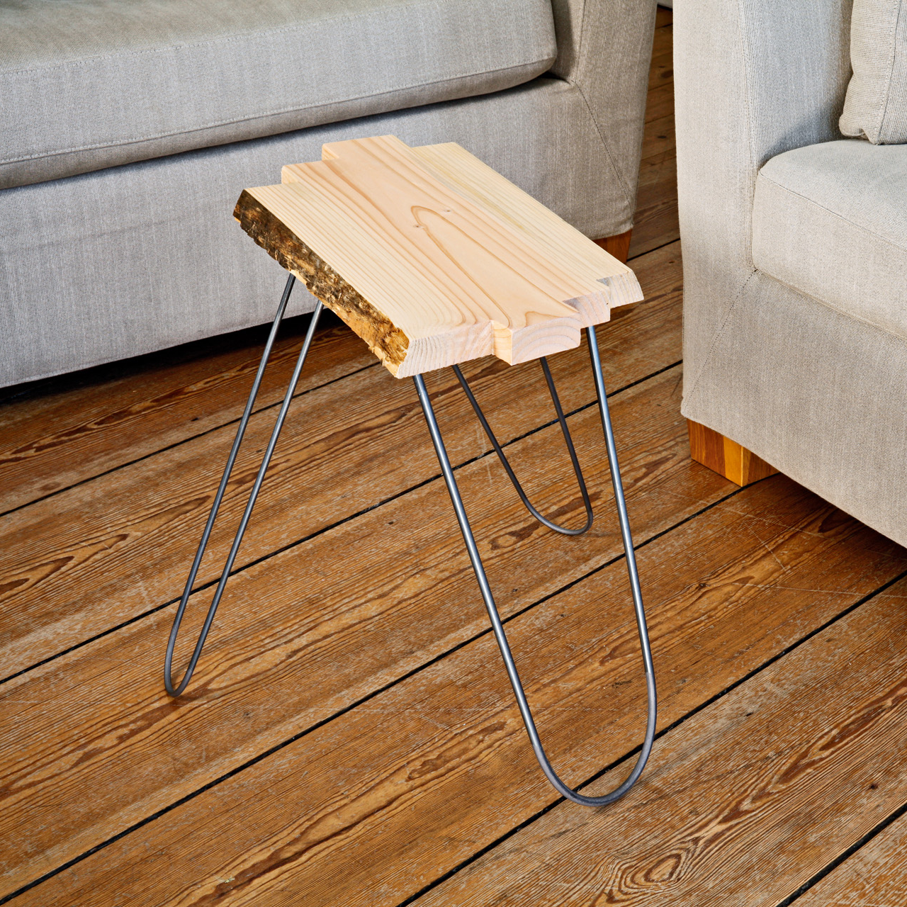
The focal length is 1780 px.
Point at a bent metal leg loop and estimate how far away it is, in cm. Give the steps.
Position in the image: (494, 613)
Edge pixels: (466, 385), (605, 801)
Span in pixels = sqrt((605 - 466)**2 + (801 - 385)**2) = 439 px
Actual span ~ 36.5 cm
Distance from the camera = focal length * actual span / span in pixels = 1780 * 36.5 / 439 = 148.0 cm
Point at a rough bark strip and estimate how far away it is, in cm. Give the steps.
Position in the image: (322, 282)
Edge pixels: (236, 200), (404, 359)
Span in pixels = sqrt((404 - 236)**2 + (359 - 200)**2) = 231 px
Actual span ~ 19.4 cm
Distance from the camera = focal length * actual span / span in pixels = 1780 * 19.4 / 231 = 149.5 cm
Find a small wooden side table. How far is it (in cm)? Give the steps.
Position in the image: (436, 310)
Edge pixels: (382, 136), (589, 806)
Span in pixels = sqrt((589 - 382)**2 + (806 - 136)**2) = 701 px
Actual span ~ 59.7 cm
Distance from the camera = focal length * actual span / span in pixels = 1780 * 59.7 / 701 = 151.6 cm
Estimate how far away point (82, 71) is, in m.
2.015
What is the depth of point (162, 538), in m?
1.955
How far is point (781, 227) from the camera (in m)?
1.833
